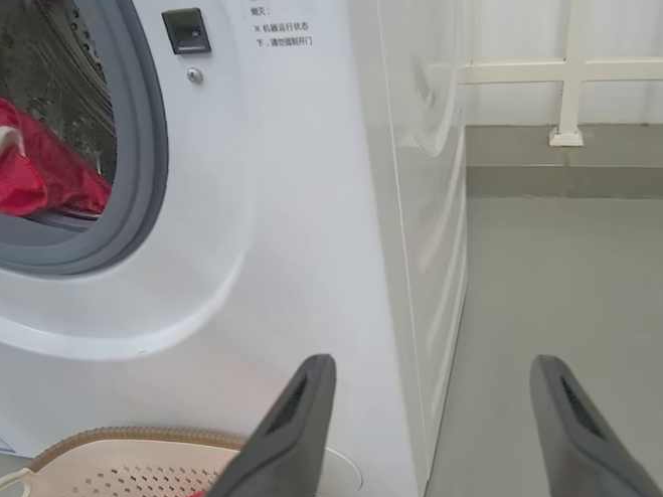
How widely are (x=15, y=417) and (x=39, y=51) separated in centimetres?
42.3

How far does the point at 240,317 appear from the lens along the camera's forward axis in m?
0.365

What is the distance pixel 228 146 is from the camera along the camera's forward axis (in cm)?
31.0

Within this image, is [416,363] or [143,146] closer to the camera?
[143,146]

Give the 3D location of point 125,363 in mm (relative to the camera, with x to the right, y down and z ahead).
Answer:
(-172, 99, 441)

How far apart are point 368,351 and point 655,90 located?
1026 millimetres

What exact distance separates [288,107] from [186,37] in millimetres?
68

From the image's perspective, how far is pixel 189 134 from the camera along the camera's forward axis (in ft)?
1.036

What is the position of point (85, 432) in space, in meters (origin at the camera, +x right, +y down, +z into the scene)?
(-0.227, 0.172, 0.485)

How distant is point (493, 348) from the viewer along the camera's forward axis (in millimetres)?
649

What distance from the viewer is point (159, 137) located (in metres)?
0.327

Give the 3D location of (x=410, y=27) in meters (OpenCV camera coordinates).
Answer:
(0.051, -0.141, 0.327)

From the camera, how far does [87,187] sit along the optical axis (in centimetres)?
52.3

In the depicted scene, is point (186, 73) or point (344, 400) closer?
point (186, 73)

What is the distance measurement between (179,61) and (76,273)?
21.8 centimetres

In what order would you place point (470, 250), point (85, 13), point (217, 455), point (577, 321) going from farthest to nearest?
1. point (470, 250)
2. point (577, 321)
3. point (217, 455)
4. point (85, 13)

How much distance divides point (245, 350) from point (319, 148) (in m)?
0.182

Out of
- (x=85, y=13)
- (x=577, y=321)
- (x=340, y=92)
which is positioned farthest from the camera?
(x=577, y=321)

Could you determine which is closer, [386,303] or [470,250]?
[386,303]

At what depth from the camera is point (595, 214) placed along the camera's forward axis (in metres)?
0.890

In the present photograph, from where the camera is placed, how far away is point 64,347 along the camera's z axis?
467 millimetres

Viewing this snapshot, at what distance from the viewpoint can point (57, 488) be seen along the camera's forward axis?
18.95 inches

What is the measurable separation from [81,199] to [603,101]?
1032 millimetres
